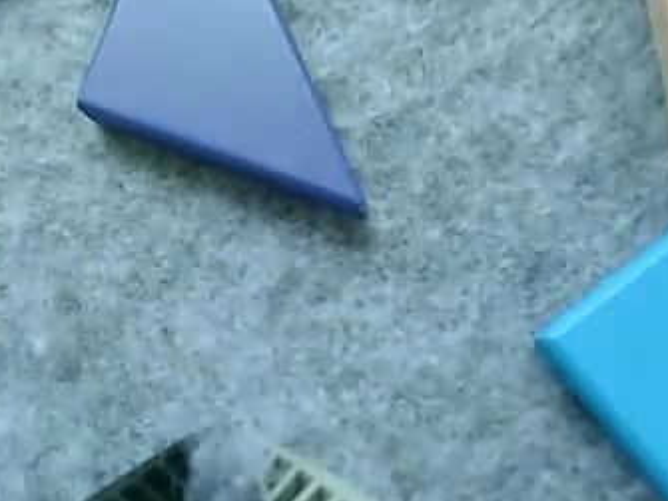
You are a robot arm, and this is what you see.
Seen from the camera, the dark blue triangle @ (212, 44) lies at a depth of 13.3 centimetres.
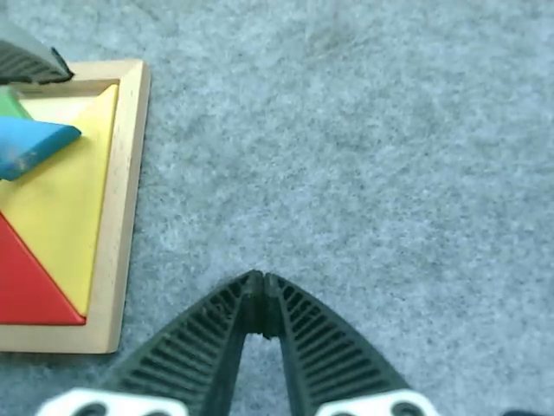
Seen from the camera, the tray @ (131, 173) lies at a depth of 15.5 centimetres.
